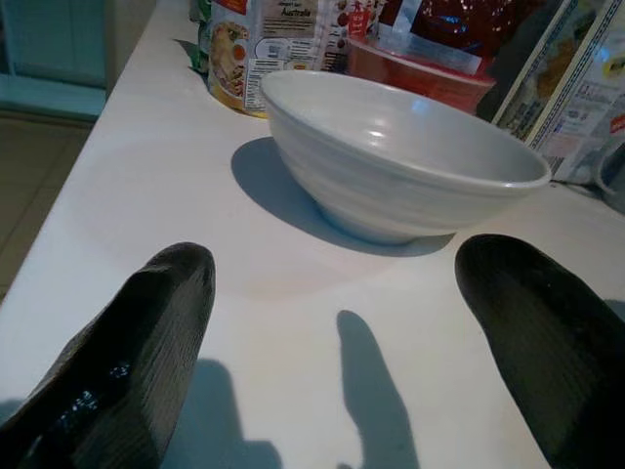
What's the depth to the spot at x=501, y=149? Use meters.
0.246 m
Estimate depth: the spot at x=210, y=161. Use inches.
10.4 in
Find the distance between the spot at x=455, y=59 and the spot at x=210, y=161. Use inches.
10.8 in
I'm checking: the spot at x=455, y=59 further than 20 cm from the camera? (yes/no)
yes
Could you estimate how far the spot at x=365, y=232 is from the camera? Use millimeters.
213 mm
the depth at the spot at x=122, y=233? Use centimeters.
18.4 cm
